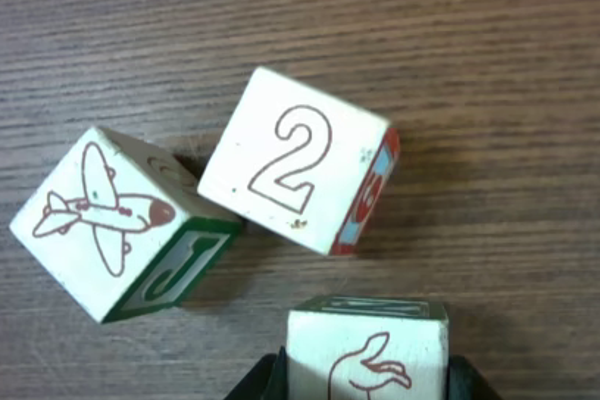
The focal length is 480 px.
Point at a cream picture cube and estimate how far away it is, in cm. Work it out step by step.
Position in the image: (368, 343)
Opposite edges: (288, 383), (444, 383)
Size in pixels = 444 - 288 = 156 px
Real size ≈ 2.8 cm
Depth = focal length × real size / size in pixels = 480 × 2.8 / 156 = 8.6 cm
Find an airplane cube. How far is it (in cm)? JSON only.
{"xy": [116, 225], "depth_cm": 9.6}
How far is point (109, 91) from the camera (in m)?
0.133
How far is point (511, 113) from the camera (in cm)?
11.9
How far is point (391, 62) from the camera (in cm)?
12.4
